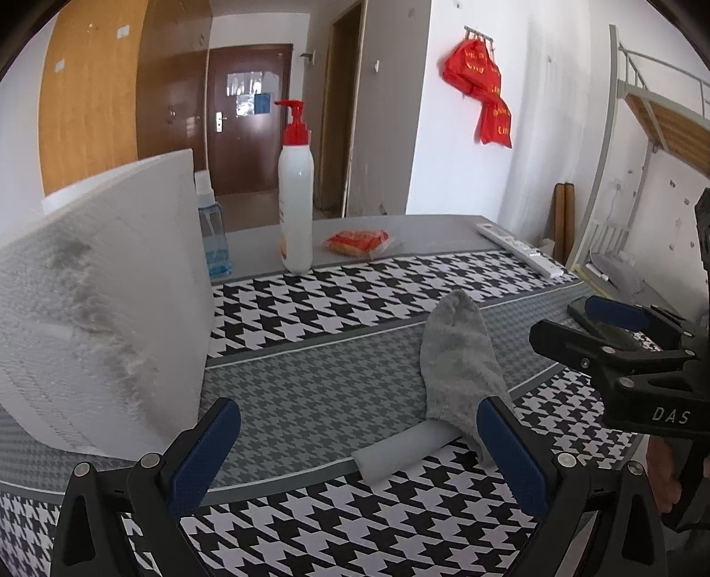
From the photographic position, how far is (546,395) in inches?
7.87

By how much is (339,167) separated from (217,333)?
2.69 m

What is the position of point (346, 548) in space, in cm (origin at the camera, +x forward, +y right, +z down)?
(10.6, -0.5, 13.8)

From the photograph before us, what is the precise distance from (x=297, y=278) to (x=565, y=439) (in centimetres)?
31.8

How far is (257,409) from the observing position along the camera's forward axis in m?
0.18

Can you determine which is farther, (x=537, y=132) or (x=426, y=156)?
(x=537, y=132)

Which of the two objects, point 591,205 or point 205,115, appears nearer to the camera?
point 591,205

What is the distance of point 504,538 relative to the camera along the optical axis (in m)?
0.10

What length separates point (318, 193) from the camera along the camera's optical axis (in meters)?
2.81

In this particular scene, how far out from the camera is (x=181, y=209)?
17.1 cm

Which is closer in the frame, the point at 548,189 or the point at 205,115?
the point at 548,189

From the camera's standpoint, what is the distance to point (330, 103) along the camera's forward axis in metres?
2.25

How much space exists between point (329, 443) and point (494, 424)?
0.12 metres

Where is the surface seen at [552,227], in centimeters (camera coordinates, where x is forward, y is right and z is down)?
(196.1, 164.9, -55.2)

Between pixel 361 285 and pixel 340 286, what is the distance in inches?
0.92

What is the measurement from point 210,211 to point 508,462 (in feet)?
1.09

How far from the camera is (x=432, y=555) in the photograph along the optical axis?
101 millimetres

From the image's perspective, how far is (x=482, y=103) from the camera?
1186mm

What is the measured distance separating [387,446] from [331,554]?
0.251ft

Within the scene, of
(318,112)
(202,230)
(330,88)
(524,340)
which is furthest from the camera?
(318,112)

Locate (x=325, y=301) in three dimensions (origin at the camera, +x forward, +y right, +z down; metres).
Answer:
(0.294, -0.030, 0.014)

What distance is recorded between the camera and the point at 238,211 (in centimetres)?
279.5

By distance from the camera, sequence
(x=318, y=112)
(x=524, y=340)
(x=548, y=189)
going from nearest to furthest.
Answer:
1. (x=524, y=340)
2. (x=548, y=189)
3. (x=318, y=112)
